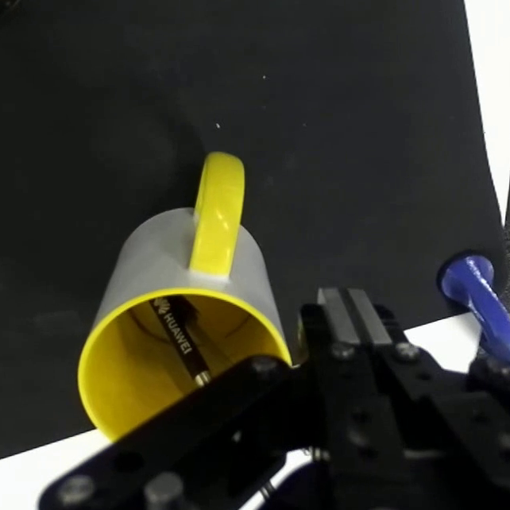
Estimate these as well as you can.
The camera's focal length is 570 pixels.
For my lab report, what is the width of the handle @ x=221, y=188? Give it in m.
0.017 m
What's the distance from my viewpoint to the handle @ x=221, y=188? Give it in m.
0.215 m
